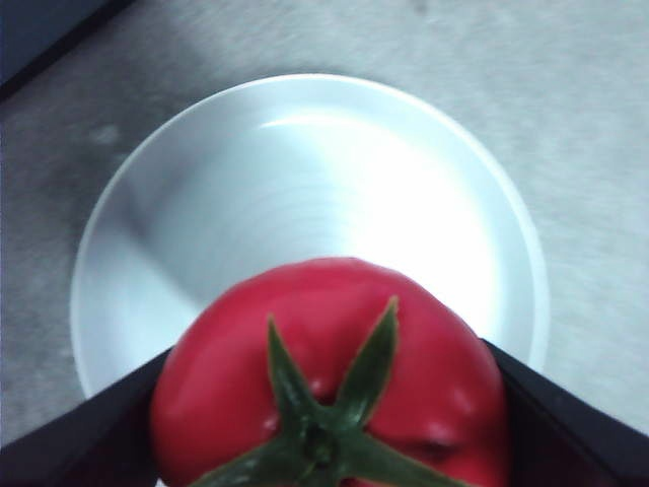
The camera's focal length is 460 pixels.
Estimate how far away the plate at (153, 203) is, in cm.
18.1
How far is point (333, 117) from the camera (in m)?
0.19
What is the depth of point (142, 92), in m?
0.19
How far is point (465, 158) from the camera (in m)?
0.19
